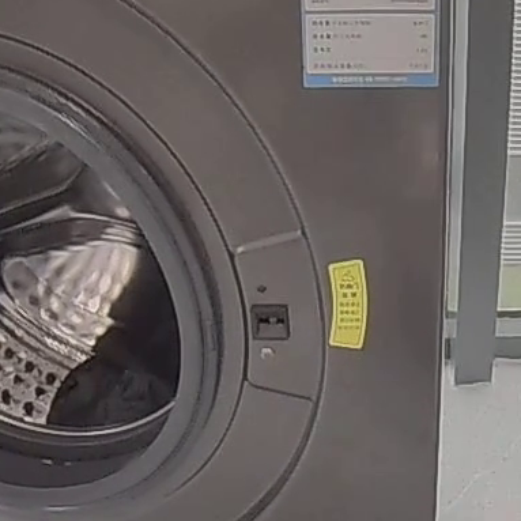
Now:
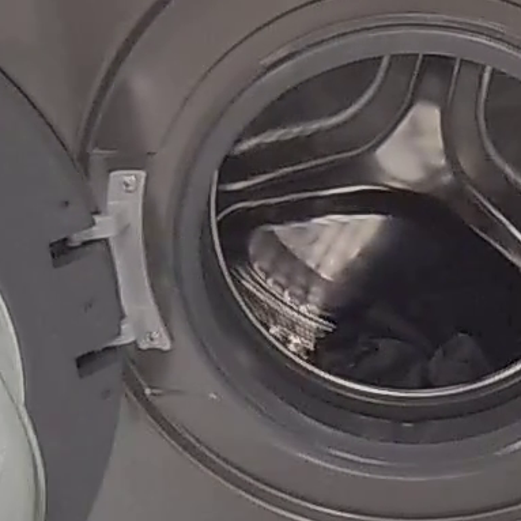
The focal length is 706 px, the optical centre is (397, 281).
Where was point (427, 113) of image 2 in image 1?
hidden
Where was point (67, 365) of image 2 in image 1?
out of view
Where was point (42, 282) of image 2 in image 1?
out of view
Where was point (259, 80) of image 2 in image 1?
out of view
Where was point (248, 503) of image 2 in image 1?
out of view
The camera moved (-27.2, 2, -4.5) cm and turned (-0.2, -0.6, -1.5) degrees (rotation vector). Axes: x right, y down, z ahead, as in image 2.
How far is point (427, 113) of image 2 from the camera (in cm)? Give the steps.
Match in image 1: hidden, so can't triangulate
Depth by eye ≈ 67.7 cm
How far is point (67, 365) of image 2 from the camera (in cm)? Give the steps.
Match in image 1: out of view, so can't triangulate
Depth by eye ≈ 40.6 cm
